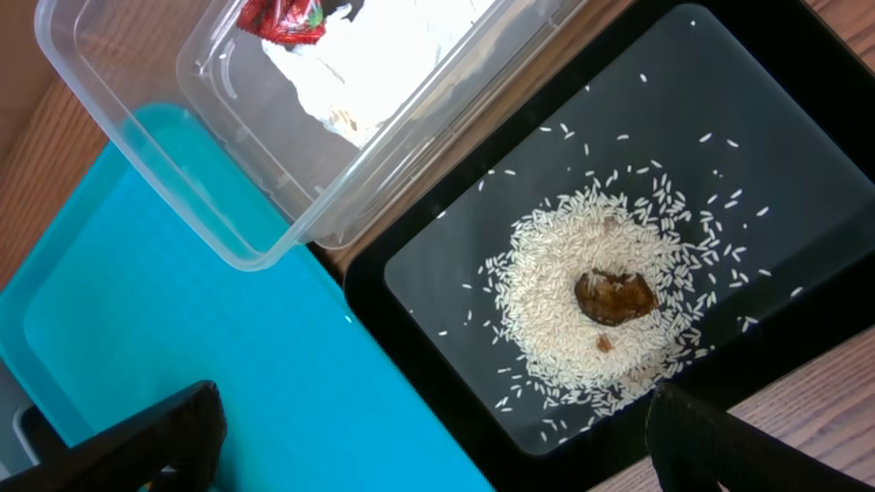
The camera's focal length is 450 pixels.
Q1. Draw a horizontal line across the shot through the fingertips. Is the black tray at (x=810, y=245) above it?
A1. yes

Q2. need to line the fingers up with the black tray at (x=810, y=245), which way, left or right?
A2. right

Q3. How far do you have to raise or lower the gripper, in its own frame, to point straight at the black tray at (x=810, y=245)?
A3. down by 0.028 metres

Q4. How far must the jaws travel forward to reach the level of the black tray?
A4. 0.146 metres

